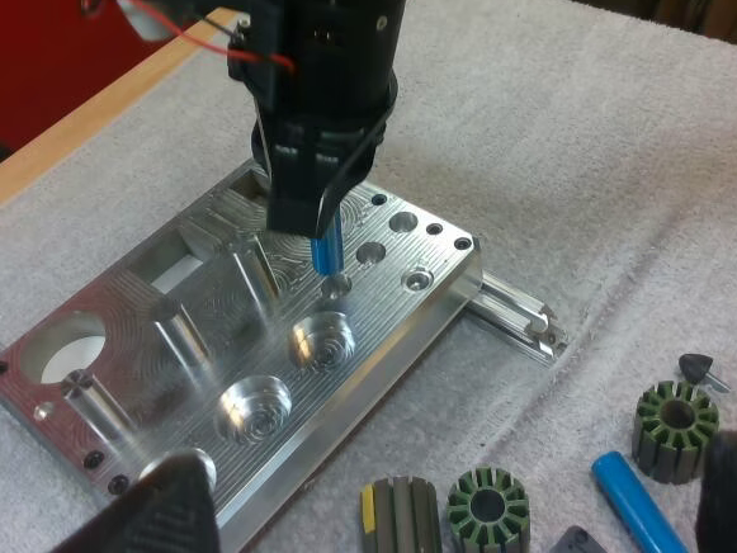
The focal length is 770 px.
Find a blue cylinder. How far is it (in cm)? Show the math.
Position in the image: (618, 482)
Edge pixels: (622, 519), (651, 499)
Span in pixels = sqrt((651 - 622)**2 + (519 - 499)**2) = 35 px
Real span ~ 1.7 cm
Depth = focal length * real span / span in pixels = 770 * 1.7 / 35 = 37.4 cm
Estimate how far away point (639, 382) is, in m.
0.436
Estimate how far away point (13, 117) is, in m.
0.932
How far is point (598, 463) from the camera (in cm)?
39.5
